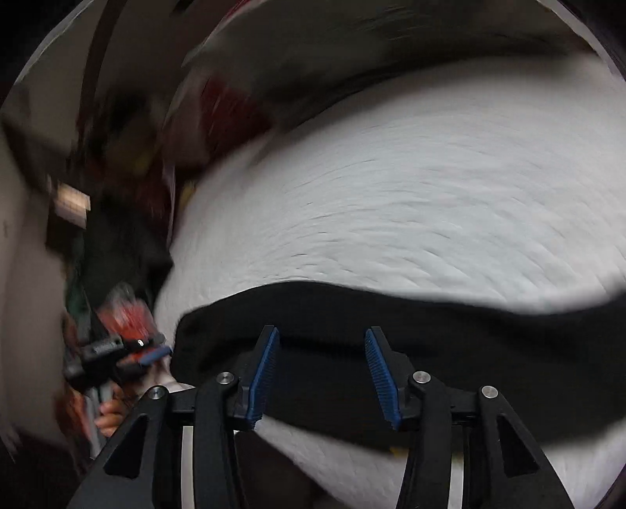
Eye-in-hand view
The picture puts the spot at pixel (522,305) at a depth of 11.7 centimetres.
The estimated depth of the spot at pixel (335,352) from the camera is 18.3 centimetres.
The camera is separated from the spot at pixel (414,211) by 19.0 centimetres.
